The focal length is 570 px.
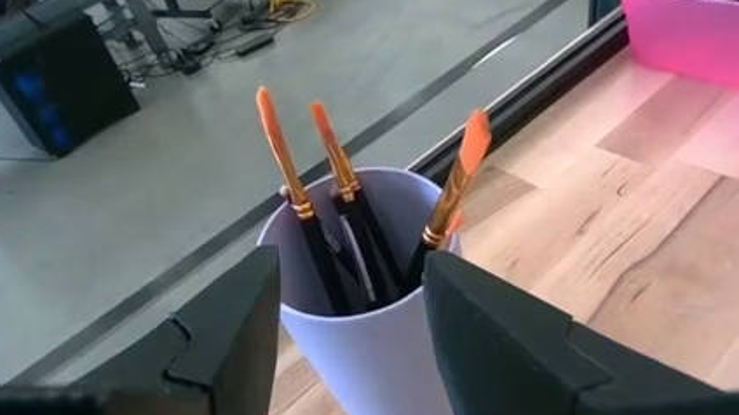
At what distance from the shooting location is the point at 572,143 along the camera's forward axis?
0.42 metres

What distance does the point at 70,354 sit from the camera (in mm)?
1508

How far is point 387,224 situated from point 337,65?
2177 millimetres

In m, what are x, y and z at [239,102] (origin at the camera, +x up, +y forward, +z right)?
(0.443, 2.309, -0.547)

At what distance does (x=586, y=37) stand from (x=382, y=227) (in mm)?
324

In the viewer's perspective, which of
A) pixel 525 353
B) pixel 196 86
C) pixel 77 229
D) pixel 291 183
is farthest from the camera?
pixel 196 86

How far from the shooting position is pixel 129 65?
8.857ft

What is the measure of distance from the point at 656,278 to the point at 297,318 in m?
0.22

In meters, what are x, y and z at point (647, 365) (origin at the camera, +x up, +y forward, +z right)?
(-0.018, 0.068, 0.031)

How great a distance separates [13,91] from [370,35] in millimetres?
1507

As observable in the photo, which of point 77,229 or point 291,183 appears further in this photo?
point 77,229

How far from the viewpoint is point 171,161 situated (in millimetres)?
2102

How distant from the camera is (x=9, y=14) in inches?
87.74

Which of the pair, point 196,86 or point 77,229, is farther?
point 196,86

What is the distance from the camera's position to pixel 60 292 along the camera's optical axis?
5.586ft

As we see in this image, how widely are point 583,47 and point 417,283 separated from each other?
32.9 cm

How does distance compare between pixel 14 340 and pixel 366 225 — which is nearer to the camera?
pixel 366 225

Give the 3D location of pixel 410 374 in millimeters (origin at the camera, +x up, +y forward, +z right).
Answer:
(-61, 216, 14)

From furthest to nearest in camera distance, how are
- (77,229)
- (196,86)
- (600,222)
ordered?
(196,86) → (77,229) → (600,222)

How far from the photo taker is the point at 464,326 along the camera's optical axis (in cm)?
8.9

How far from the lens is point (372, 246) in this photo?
0.24 m

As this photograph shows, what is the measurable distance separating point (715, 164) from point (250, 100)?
82.62 inches

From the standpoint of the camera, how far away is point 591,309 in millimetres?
318
